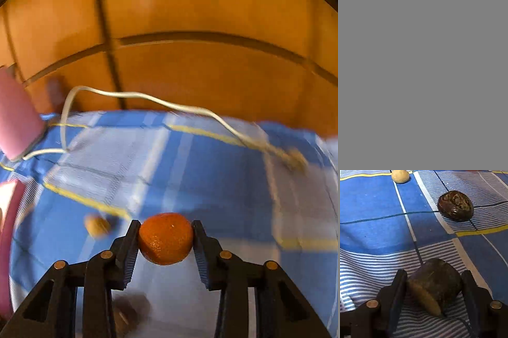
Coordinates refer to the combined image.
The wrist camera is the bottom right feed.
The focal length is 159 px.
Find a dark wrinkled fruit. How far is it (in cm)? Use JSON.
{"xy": [455, 206], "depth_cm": 18.0}
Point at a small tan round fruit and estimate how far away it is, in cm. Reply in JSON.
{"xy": [400, 174], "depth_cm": 22.0}
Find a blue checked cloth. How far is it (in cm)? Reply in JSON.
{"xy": [362, 207], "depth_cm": 18.3}
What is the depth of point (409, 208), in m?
0.20
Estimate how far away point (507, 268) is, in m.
0.15
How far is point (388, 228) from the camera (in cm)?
16.6
